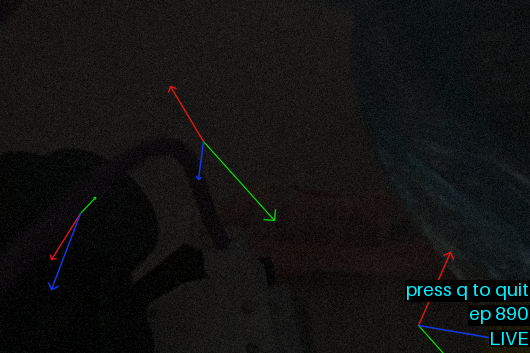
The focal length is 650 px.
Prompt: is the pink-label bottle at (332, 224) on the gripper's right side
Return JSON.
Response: {"result": true}

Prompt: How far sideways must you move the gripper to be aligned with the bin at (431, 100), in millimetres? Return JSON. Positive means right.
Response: {"right_mm": 78}

